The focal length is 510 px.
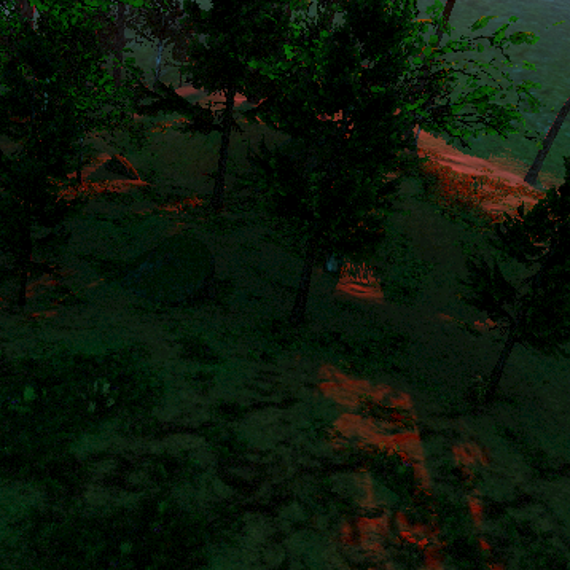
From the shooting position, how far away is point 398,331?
641 inches

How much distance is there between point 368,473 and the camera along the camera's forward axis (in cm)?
928

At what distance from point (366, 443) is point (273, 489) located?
2590 mm

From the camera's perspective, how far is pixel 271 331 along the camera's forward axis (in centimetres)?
1413

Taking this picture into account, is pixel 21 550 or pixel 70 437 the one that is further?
pixel 70 437

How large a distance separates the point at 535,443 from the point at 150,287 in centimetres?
1062

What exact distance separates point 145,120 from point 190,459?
3360cm

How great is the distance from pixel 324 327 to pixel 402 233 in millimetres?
9888

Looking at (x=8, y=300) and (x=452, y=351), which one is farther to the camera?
(x=452, y=351)

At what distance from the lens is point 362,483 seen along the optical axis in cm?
900

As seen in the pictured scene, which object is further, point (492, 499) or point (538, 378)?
point (538, 378)

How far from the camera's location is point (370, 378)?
42.1 ft

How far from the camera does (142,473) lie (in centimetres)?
802

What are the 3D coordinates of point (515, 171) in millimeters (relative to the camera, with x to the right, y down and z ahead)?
(16871, -8346, 38282)

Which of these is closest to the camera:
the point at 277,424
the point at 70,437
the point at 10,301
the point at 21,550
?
the point at 21,550

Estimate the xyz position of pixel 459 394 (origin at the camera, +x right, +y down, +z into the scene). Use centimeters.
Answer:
(441, 279, 1313)

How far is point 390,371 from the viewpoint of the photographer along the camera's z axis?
13.3 m

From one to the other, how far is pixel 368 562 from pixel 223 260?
12.8 metres

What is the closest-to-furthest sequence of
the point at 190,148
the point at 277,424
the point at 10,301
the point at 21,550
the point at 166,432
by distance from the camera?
1. the point at 21,550
2. the point at 166,432
3. the point at 277,424
4. the point at 10,301
5. the point at 190,148

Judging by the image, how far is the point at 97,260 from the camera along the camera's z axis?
53.1ft

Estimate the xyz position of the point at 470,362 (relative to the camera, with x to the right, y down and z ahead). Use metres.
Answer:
(5.49, 2.31, 15.37)

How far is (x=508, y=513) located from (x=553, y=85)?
57.6m

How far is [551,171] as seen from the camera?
4011cm
